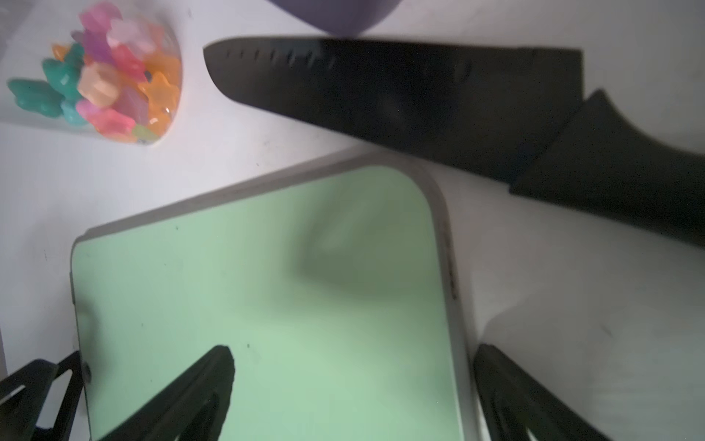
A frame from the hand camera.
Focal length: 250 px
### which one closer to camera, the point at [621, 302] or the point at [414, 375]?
The point at [621, 302]

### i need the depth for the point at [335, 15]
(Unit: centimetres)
Around 11.0 cm

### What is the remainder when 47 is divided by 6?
5

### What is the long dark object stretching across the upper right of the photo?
A black knife

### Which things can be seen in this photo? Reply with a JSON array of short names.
["green board with a grey edge", "black knife", "clear container of colourful pieces", "purple object", "white table", "black gripper fingers"]

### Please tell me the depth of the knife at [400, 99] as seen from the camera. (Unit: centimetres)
Around 10.3 cm

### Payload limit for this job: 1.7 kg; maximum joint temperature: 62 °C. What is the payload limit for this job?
1.7 kg

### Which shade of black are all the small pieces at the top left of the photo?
They aren't black; they are a mix of bright colours such as pink, teal, purple and orange.

